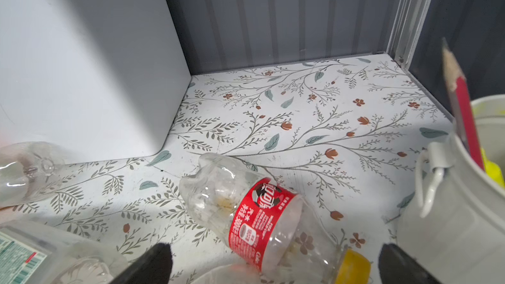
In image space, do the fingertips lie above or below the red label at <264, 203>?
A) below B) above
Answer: A
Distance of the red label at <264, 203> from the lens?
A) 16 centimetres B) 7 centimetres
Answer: A
